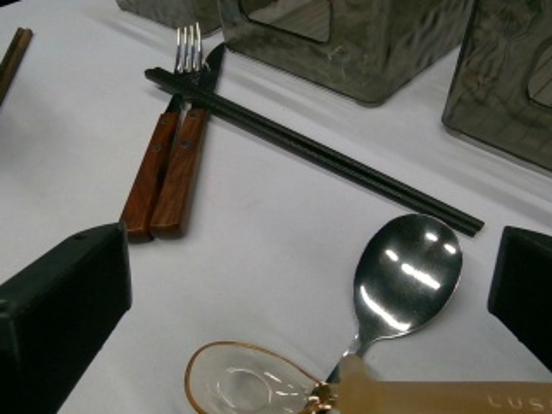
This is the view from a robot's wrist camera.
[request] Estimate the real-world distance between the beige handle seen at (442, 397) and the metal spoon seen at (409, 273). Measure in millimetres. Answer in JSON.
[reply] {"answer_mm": 44}
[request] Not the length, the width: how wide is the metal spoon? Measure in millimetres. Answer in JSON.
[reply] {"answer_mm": 35}
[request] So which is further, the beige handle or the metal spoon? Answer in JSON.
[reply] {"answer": "metal spoon"}
